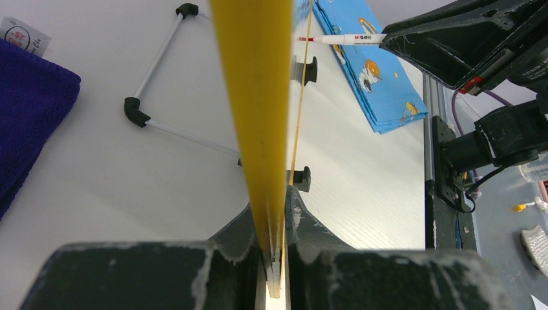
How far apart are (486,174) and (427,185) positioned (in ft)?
0.592

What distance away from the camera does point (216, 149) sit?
0.251 m

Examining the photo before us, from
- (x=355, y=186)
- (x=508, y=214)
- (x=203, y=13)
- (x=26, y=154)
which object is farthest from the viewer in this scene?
(x=508, y=214)

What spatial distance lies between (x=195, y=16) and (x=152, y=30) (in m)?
0.058

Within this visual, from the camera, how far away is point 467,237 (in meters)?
0.443

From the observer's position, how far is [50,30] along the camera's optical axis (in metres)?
0.209

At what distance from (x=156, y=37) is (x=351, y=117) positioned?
0.265 metres

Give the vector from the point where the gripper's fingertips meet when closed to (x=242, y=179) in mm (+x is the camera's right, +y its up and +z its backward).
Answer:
(-31, -3, -107)

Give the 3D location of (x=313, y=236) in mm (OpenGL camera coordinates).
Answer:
(10, -23, -81)

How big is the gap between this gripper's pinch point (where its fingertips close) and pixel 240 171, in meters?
0.114

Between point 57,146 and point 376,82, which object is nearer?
point 57,146

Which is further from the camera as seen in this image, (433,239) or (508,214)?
(508,214)

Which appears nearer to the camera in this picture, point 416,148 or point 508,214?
point 416,148

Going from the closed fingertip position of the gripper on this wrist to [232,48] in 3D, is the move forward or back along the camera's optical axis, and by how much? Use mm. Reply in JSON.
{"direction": "back", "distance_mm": 106}

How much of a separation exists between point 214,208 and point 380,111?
31.5 centimetres

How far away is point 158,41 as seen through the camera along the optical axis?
0.261 meters

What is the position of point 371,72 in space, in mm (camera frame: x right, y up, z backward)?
(155, 139, -464)

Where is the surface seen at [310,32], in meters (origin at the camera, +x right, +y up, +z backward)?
(0.049, 0.187, -0.421)

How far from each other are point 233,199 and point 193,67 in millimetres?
136

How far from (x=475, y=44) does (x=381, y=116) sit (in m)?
0.199

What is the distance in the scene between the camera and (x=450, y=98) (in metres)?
0.679

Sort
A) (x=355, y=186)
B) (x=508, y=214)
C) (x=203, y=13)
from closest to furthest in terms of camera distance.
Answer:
(x=203, y=13), (x=355, y=186), (x=508, y=214)

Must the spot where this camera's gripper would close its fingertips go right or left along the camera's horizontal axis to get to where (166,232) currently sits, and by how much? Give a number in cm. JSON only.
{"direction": "left", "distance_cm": 8.0}

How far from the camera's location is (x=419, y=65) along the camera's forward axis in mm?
262

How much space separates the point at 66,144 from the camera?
0.615 feet

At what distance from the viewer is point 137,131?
0.717 feet

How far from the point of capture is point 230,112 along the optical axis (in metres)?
0.278
